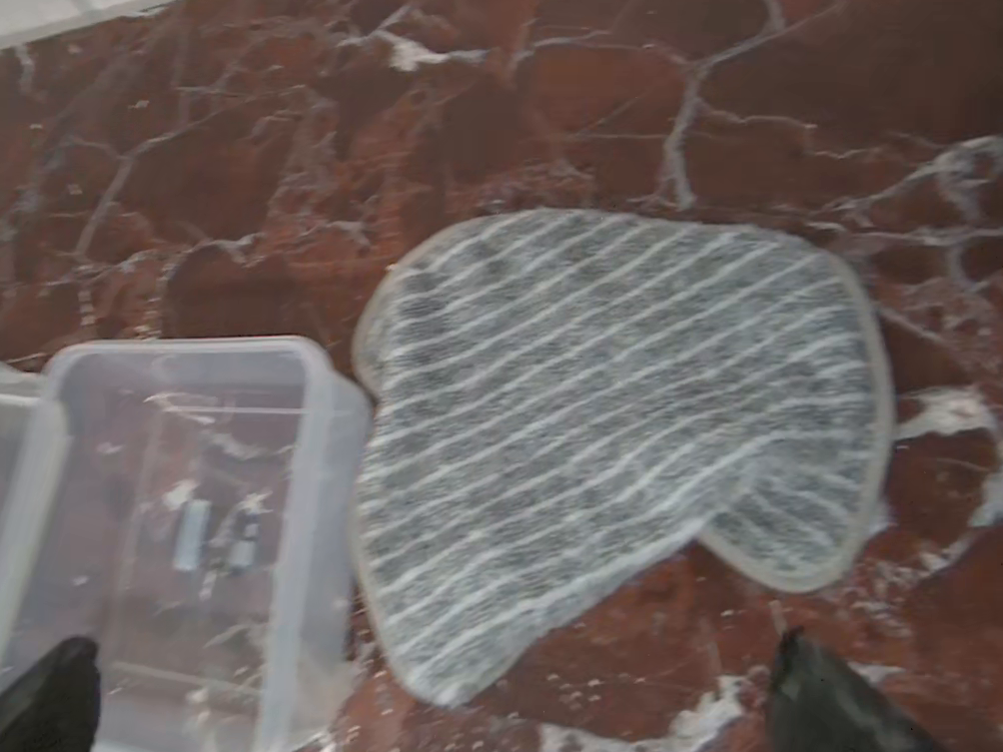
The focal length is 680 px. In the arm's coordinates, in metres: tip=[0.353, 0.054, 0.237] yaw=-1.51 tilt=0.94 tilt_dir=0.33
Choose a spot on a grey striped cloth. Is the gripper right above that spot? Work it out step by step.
Grey striped cloth: pixel (629, 387)
Spot straight below the gripper: (616, 637)
Error right in the image ≈ 0.018 m
Error up in the image ≈ 0.098 m
Image right, in the arm's axes = (cos(yaw), sin(yaw)) = (cos(-1.51), sin(-1.51)) = (0.061, -0.998)
Image up, in the arm's axes = (-sin(yaw), cos(yaw)) = (0.998, 0.061)
Move = error right × image right + error up × image up = 0.018 × (0.061, -0.998) + 0.098 × (0.998, 0.061) = (0.099, -0.012) m
Goal = tip + move = (0.353, 0.054) + (0.099, -0.012) = (0.452, 0.042) m
Distance to move = √(0.099² + (-0.012)²) = 0.100 m
Lined up (within 0.02 m)? 0.100 ≥ 0.02, so no
